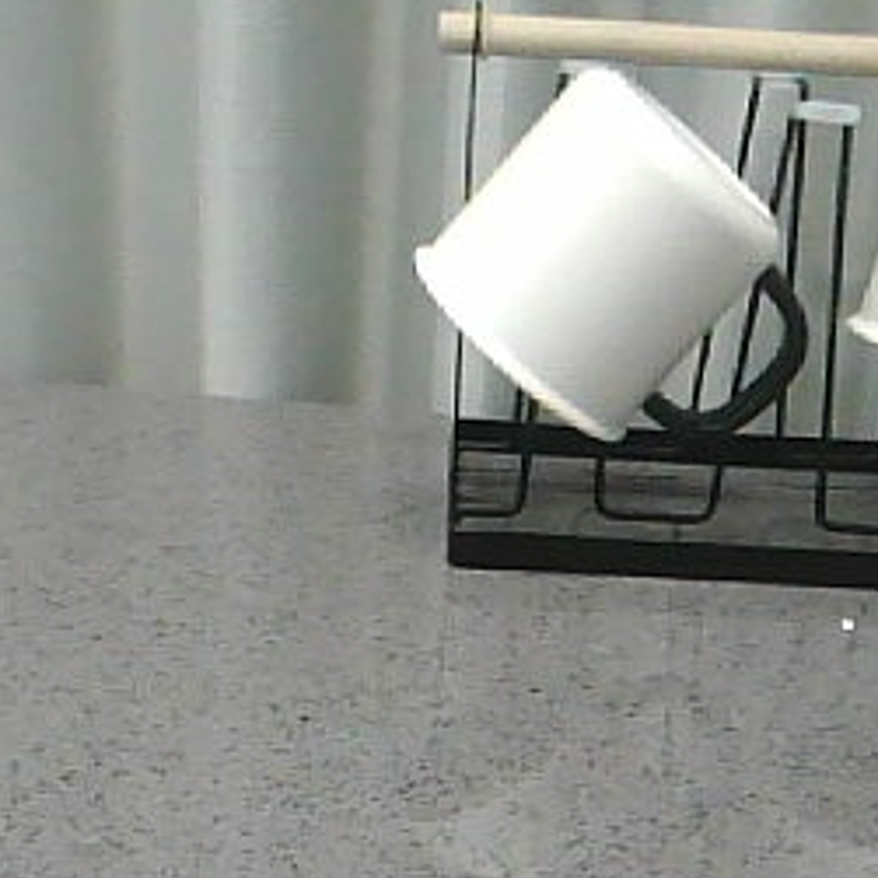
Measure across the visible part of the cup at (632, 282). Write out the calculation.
True span ≈ 9.1 cm
Endpoints: (531, 392), (733, 174)
Span in pixels = √((733 − 531)² + (392 − 174)²) = 297 px
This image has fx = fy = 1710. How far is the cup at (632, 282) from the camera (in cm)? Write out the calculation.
Distance = focal length × true span ÷ span in pixels = 1710 × 9.1 ÷ 297 = 52.4 cm
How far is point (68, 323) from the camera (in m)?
0.787
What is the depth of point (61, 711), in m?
0.500
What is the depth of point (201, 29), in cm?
72.5
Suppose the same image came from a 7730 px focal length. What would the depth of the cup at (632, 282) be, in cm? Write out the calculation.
Distance = focal length × true span ÷ span in pixels = 7730 × 9.1 ÷ 297 = 236.8 cm
